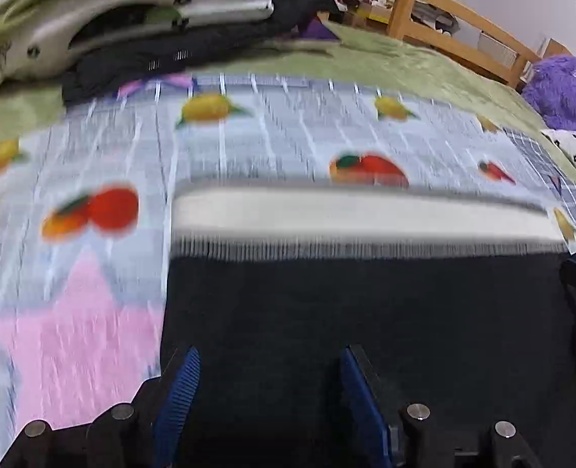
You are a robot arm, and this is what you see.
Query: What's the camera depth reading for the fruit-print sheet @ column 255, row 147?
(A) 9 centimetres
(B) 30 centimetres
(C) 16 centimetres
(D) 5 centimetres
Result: B
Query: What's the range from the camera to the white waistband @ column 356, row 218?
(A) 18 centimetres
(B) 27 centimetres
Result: A
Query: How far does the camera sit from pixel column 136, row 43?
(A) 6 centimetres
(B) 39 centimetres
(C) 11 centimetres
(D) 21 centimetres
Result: B
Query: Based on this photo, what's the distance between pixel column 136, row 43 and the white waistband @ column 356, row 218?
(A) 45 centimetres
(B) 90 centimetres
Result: A
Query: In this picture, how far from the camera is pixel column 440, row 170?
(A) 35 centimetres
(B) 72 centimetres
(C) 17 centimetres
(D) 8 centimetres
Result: A
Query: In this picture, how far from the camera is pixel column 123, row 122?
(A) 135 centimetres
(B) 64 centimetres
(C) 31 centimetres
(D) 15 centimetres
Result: C
